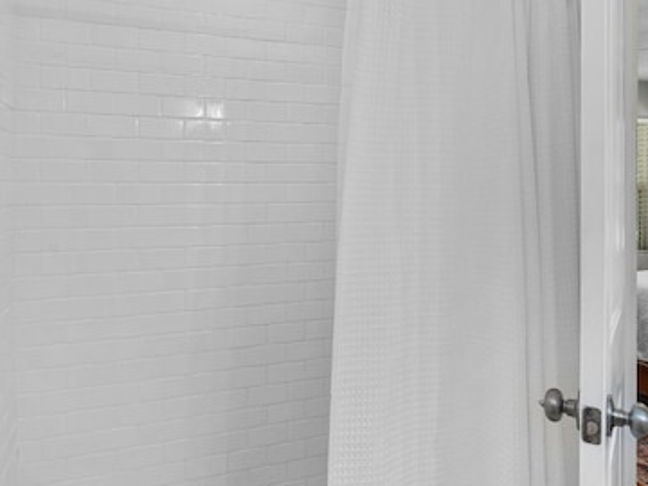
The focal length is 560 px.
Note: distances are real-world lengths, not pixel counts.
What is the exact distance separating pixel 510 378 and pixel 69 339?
147cm

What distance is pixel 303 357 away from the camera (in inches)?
91.1

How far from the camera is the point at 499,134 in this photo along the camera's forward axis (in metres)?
1.47

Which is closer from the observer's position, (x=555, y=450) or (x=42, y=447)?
(x=555, y=450)

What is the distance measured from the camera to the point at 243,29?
2094mm

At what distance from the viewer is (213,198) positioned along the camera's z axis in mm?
2121

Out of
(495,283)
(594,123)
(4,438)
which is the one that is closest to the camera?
(594,123)

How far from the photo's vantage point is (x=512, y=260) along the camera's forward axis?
1.49m

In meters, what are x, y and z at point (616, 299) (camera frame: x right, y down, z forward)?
(0.64, 0.12, 1.22)

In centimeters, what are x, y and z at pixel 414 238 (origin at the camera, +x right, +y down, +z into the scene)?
(23, -2, 143)

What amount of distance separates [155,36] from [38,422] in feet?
4.64

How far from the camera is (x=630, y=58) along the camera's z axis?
1395 millimetres

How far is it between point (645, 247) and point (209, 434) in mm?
5783

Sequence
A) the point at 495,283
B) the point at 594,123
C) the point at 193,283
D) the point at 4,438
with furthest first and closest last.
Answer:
the point at 193,283
the point at 4,438
the point at 495,283
the point at 594,123

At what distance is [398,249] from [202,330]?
1036mm

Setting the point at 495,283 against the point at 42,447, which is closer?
the point at 495,283

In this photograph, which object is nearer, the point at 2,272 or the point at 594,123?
the point at 594,123

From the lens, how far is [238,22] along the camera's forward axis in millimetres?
2084

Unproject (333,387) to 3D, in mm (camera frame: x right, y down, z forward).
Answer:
(25, 350, 1400)

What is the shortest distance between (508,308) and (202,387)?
4.02 ft

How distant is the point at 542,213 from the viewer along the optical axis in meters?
1.52

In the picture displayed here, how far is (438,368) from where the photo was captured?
58.8 inches

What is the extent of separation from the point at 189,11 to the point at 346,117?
100 cm
